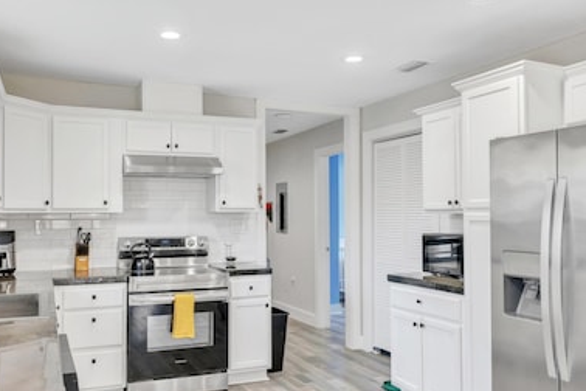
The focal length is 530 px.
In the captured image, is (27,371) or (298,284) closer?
(27,371)

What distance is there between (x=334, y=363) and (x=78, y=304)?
7.81 feet

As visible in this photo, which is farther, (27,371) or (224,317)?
(224,317)

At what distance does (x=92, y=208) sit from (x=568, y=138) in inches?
132

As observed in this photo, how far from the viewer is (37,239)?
4.23 metres

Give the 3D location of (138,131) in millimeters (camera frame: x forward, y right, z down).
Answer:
(4308, -1272, -524)

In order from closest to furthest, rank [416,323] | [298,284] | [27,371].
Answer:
[27,371] → [416,323] → [298,284]

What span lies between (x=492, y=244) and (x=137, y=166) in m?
2.69

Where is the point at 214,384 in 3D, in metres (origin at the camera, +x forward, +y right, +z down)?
(4.05, -0.62, 1.48)

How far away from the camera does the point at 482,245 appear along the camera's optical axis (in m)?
3.25

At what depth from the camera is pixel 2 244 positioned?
3.77 metres

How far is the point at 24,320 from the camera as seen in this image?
7.02 feet

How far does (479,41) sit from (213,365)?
9.93ft

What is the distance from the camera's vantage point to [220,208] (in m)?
4.61

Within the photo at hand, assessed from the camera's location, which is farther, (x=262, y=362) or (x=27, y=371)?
(x=262, y=362)

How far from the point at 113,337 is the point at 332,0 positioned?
2.77 metres

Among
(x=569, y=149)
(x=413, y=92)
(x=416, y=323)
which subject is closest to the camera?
(x=569, y=149)

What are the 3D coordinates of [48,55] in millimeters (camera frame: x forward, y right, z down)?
(3758, -1752, -1001)

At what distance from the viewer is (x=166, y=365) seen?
3.89m

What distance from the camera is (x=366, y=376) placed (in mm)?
4485

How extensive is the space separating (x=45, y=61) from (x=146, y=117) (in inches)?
33.2

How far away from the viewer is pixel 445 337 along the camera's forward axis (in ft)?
11.4

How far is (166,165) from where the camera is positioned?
13.9ft
